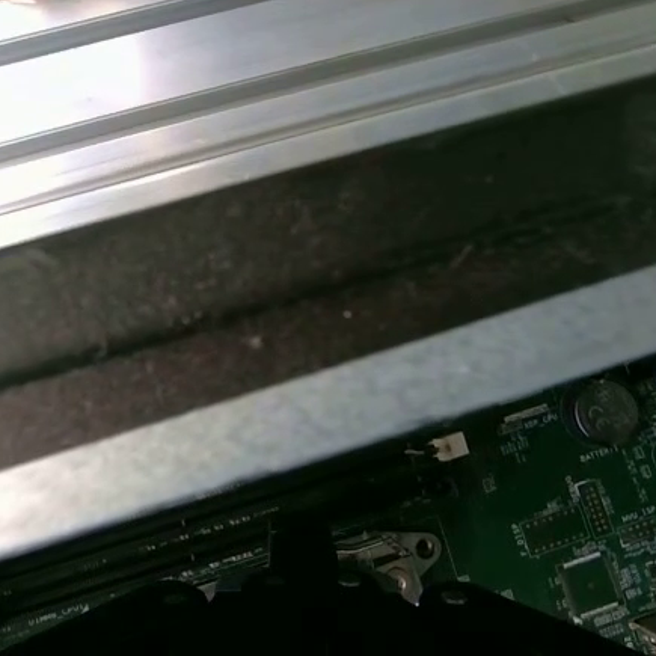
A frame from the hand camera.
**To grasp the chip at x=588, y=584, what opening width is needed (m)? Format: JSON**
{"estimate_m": 0.016}

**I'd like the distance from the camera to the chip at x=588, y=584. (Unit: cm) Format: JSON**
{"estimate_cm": 18.0}

